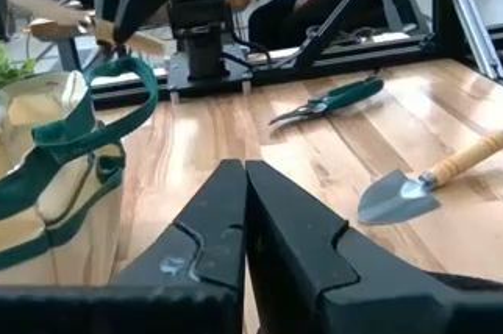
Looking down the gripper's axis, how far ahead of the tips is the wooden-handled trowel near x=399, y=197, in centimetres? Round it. 31 cm ahead.
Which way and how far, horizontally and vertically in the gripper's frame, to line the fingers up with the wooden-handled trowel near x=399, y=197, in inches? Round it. It's 7 in right and 7 in down.
